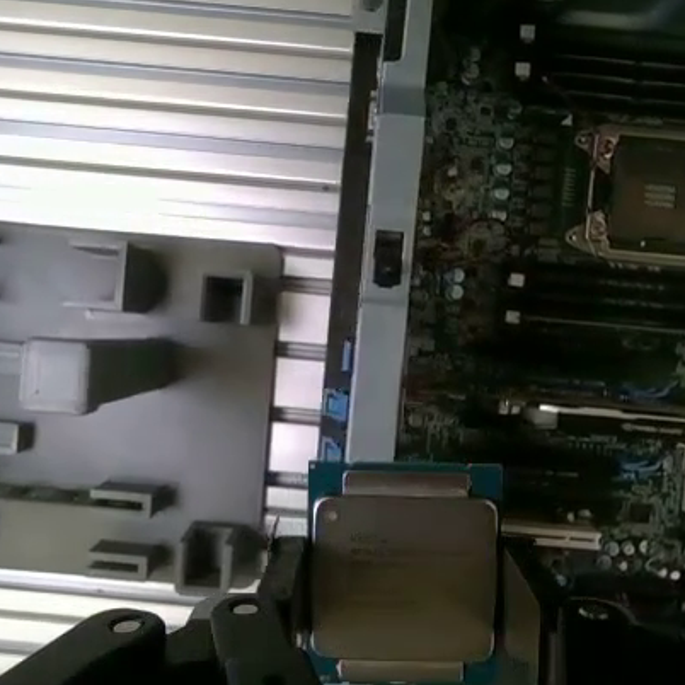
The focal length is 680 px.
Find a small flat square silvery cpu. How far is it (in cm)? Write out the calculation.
Position in the image: (401, 573)
Endpoints: (404, 466), (404, 682)
Size in the image = 682 - 466 = 216 px
True size: about 5.0 cm
Distance from the camera = focal length * true size / size in the image = 680 * 5.0 / 216 = 15.7 cm
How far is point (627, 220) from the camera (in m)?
0.380
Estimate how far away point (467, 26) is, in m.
0.379
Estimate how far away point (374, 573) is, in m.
0.156
